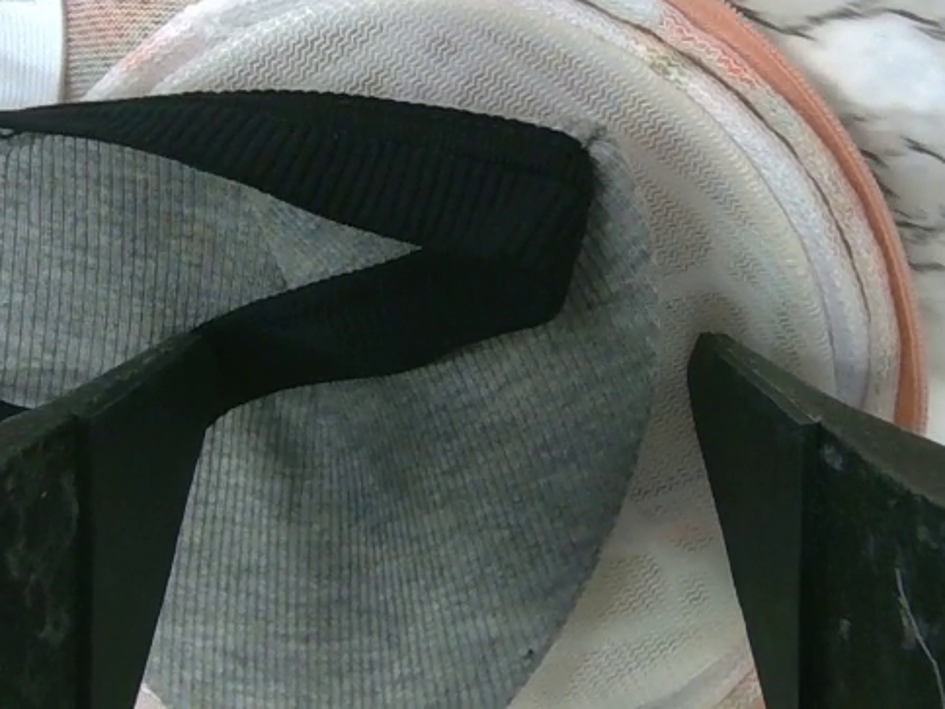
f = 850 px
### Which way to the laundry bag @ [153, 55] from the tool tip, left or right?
left

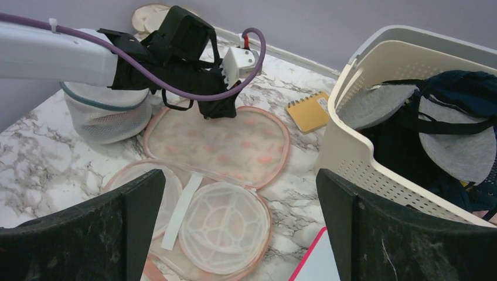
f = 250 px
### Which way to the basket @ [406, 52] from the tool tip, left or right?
right

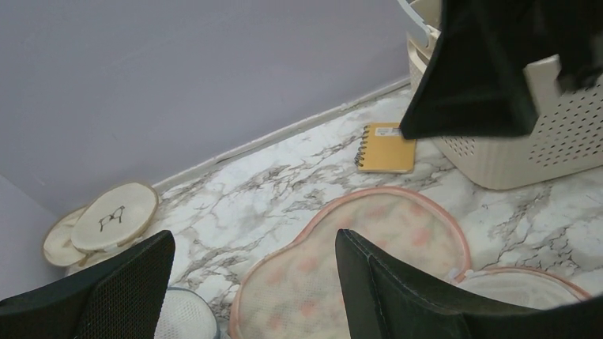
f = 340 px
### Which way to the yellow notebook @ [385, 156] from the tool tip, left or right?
right

